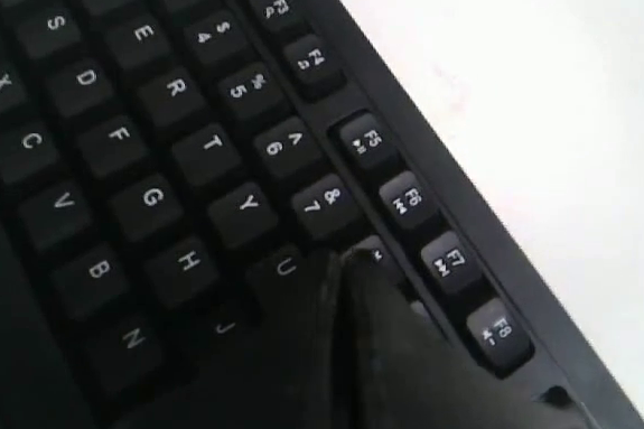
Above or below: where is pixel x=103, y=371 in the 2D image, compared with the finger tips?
In the 2D image, pixel x=103, y=371 is below the finger tips.
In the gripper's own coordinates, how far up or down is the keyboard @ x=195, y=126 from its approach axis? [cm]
Shift 3.2 centimetres up.
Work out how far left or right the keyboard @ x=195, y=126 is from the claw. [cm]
Roughly 3.8 centimetres left for the keyboard @ x=195, y=126.
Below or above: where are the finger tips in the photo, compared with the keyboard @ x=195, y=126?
The finger tips appear below the keyboard @ x=195, y=126 in the photo.
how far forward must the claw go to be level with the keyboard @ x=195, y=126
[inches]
1.6 inches along the approach axis.
